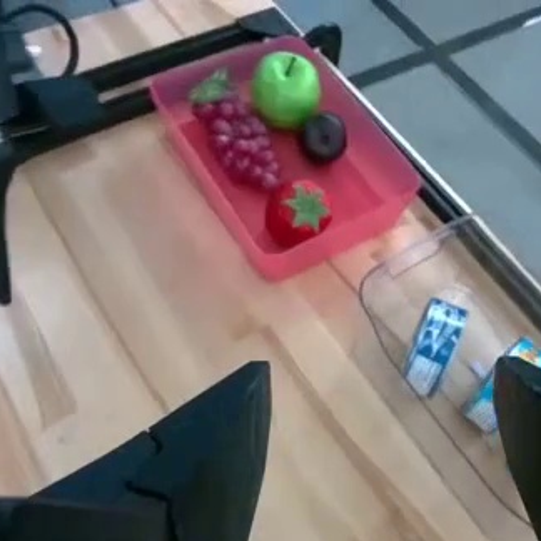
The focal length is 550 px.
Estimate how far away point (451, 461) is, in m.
0.482
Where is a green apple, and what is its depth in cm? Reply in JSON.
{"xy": [284, 91], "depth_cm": 58.1}
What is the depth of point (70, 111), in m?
0.287
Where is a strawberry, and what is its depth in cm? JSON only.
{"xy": [299, 207], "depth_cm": 51.6}
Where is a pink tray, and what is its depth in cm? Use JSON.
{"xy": [369, 181], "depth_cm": 61.1}
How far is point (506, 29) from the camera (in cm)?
220.9
